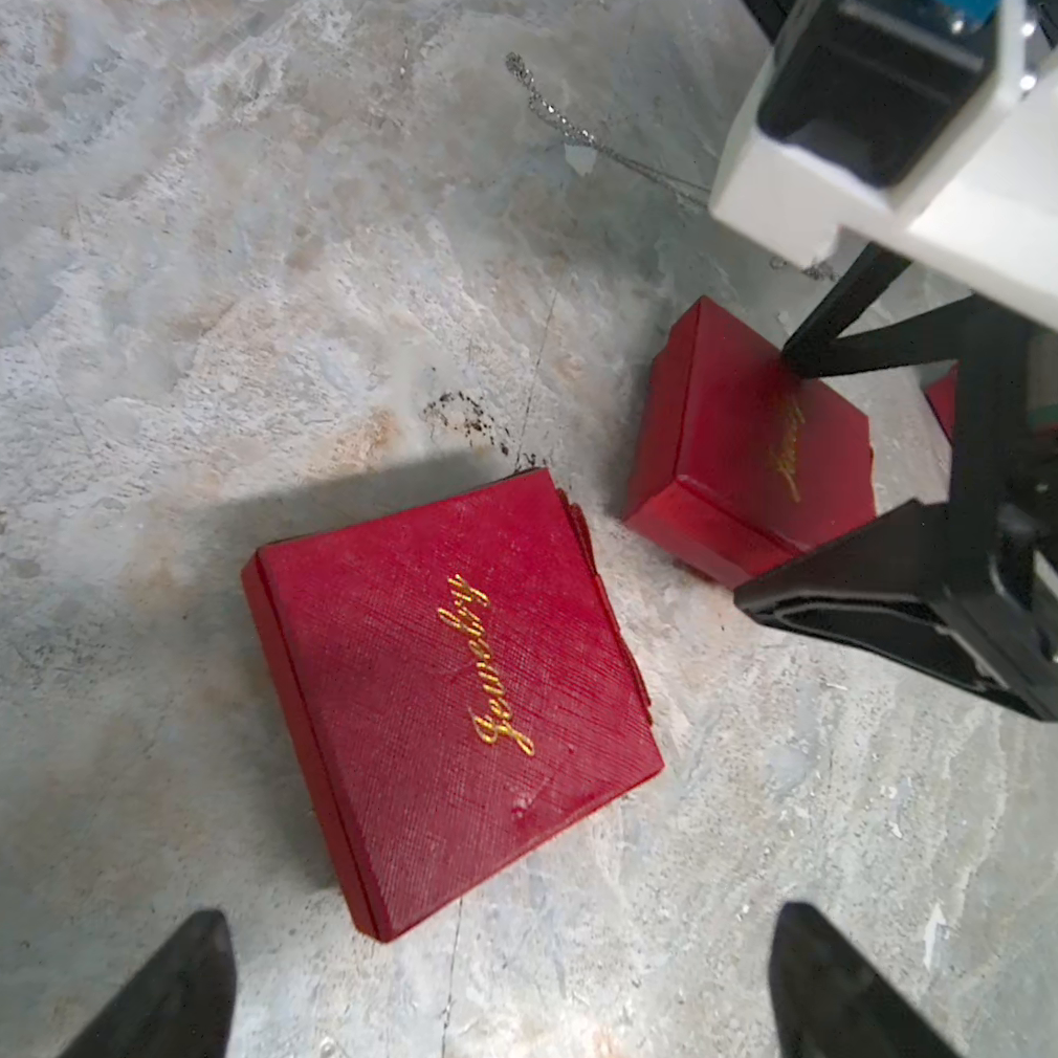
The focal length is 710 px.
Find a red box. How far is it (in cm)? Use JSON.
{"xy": [455, 676], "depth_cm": 17.1}
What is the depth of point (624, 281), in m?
0.288
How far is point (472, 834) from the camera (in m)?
0.163
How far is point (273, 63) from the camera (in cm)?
24.4
